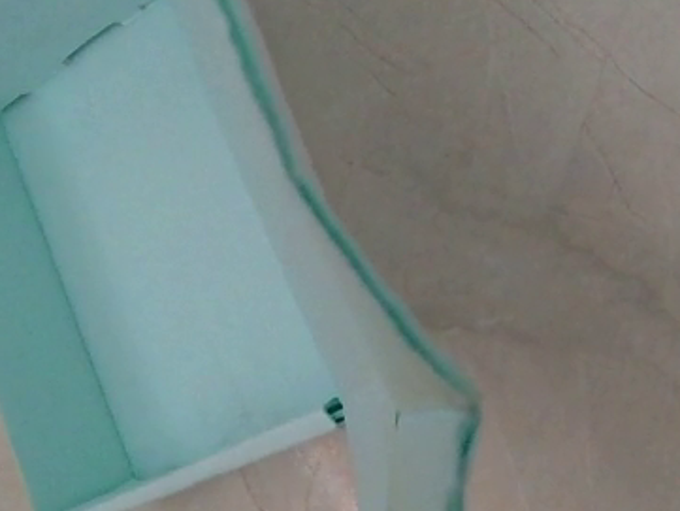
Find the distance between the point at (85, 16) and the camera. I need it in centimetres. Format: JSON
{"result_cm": 23.7}
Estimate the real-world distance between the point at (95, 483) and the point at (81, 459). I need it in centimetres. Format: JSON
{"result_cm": 0.9}
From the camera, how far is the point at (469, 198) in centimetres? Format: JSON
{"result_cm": 20.2}
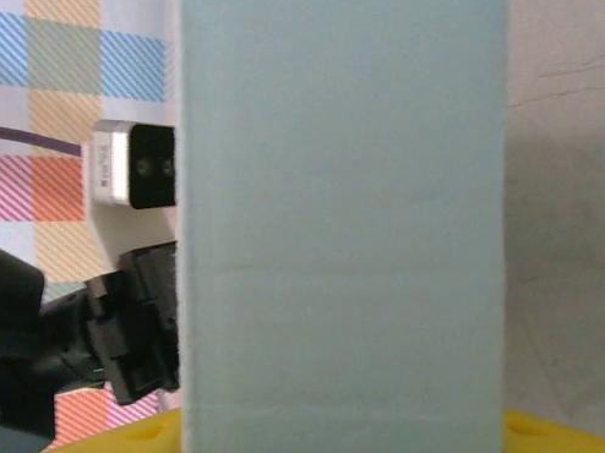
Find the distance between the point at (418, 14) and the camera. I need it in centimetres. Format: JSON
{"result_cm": 6.2}
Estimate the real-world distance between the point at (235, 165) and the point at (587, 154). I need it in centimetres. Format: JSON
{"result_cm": 11.4}
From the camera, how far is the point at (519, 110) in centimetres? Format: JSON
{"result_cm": 15.4}
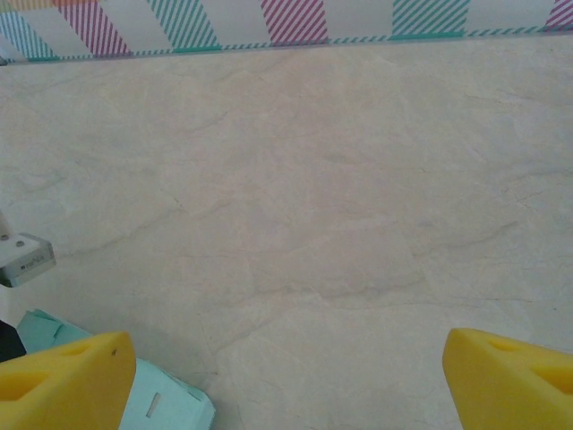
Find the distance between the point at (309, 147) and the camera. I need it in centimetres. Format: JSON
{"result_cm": 40.6}
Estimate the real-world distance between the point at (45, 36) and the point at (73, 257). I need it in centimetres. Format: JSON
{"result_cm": 46.4}
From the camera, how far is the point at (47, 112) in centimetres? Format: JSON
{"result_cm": 57.2}
